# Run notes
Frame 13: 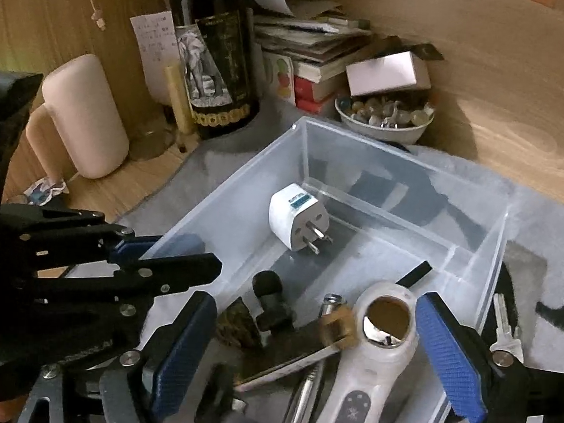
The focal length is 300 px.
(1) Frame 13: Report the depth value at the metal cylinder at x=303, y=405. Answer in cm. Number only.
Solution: 14.2
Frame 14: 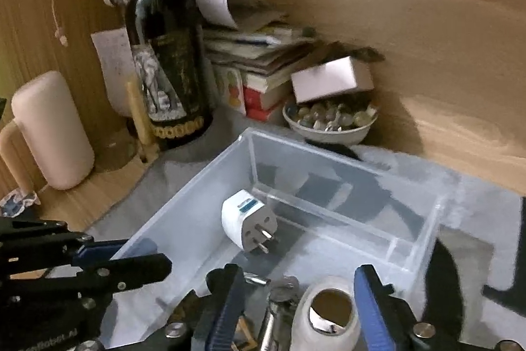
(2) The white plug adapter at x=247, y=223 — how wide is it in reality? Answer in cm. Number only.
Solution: 4.6
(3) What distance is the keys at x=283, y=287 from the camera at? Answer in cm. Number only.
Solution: 19.9
